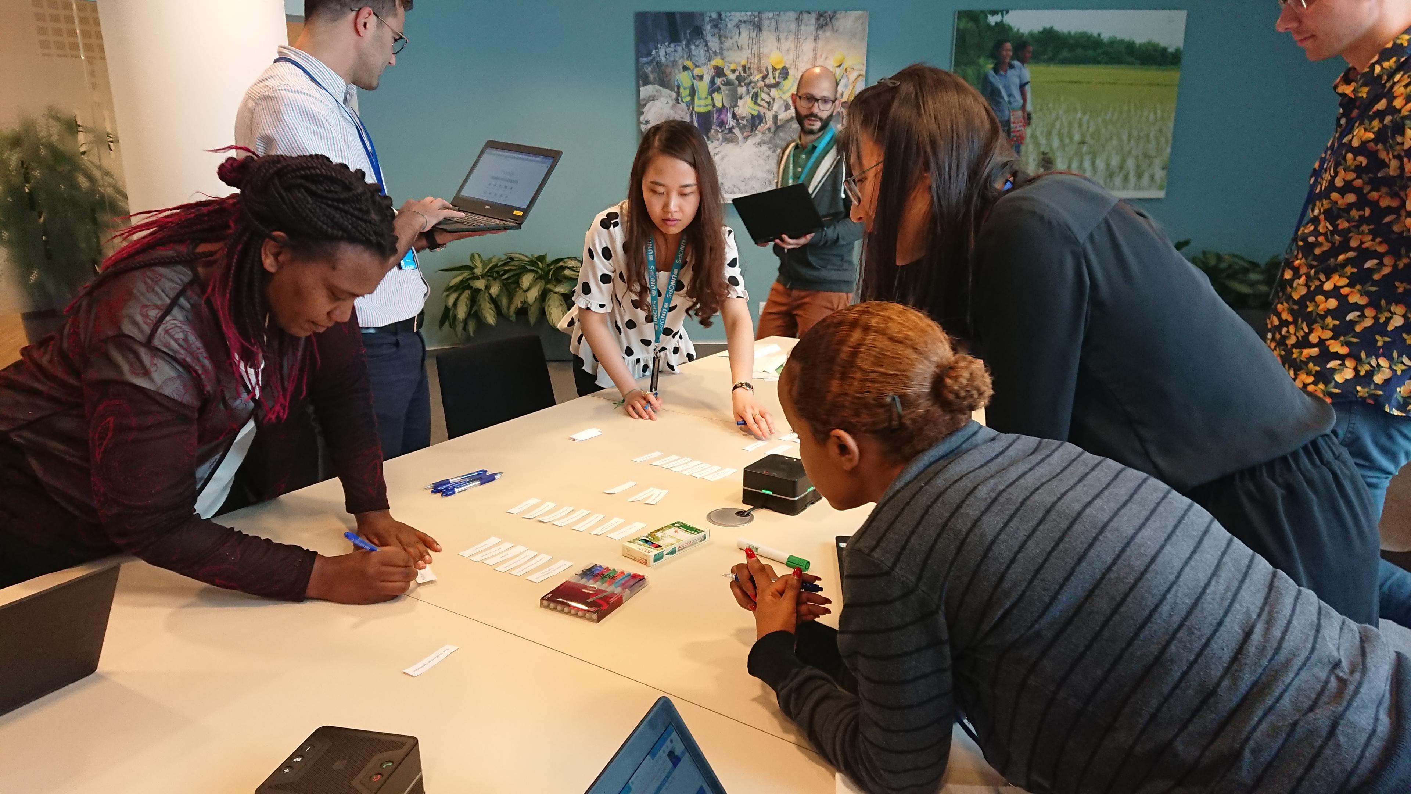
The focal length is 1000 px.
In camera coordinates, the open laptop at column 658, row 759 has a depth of 1.03m.
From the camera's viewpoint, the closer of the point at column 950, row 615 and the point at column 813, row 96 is the point at column 950, row 615.
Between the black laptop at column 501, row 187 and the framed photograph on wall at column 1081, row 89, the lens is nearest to the black laptop.
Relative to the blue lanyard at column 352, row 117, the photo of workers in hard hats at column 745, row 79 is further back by 2.76m.
